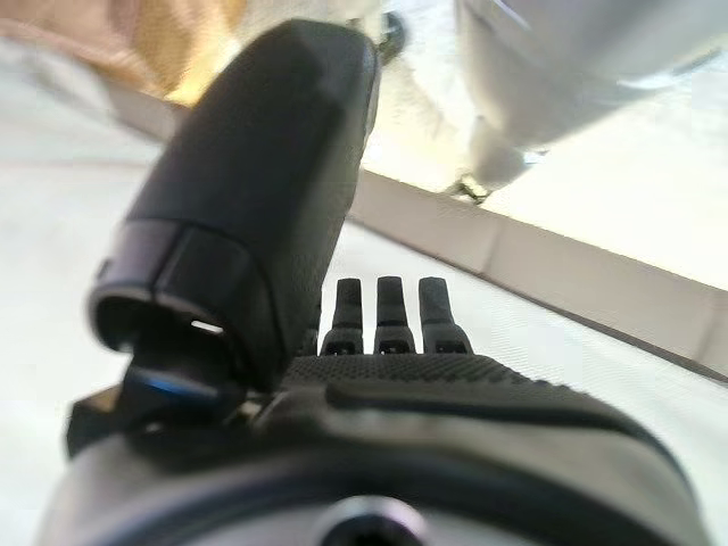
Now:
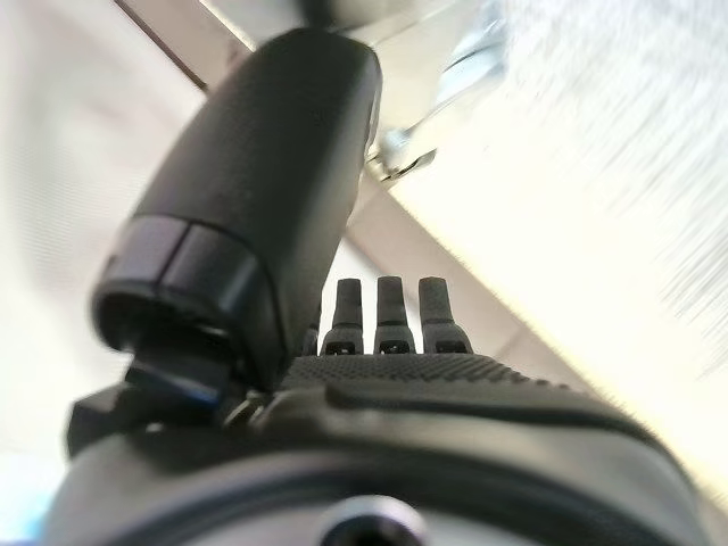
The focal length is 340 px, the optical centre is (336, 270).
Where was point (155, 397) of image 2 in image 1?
on the gripper
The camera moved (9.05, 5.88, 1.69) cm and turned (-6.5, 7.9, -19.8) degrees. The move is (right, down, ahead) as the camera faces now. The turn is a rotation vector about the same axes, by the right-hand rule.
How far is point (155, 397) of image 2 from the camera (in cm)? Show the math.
Match in image 1: it moves with the camera, so can't triangulate
Estimated depth ≈ 4.9 cm
